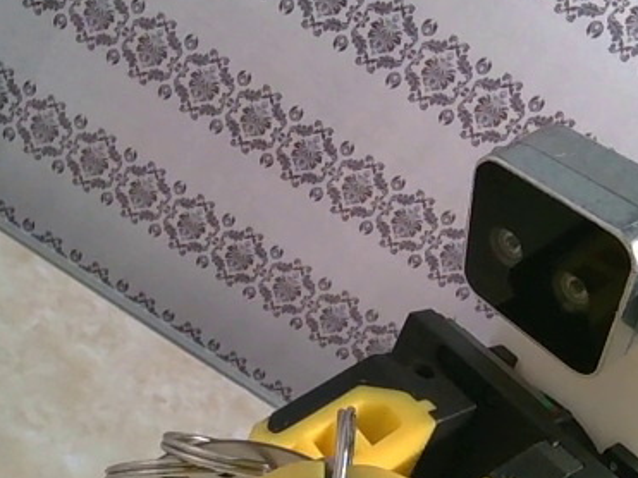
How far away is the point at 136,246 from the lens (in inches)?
28.55

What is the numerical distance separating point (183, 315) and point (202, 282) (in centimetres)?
4.7

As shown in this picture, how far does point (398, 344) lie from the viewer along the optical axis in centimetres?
19.0

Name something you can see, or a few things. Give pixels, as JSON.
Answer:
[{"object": "ring", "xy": [343, 465]}]

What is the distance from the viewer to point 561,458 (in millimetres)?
147

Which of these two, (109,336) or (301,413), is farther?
(109,336)

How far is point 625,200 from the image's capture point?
0.132 metres

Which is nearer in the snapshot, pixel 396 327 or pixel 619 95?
pixel 619 95

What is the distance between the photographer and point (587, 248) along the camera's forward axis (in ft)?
0.439

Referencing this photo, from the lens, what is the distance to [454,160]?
0.644m

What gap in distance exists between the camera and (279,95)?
0.650 metres

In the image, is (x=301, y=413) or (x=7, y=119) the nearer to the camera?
(x=301, y=413)

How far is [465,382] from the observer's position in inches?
6.84

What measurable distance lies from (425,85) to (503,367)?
48.3cm

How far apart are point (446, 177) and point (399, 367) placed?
496 millimetres

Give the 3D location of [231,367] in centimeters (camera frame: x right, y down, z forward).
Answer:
(-9.6, 14.2, 74.7)

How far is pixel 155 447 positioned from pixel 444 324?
0.403 metres

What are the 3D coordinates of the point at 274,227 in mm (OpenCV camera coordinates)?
(-45, -11, 695)
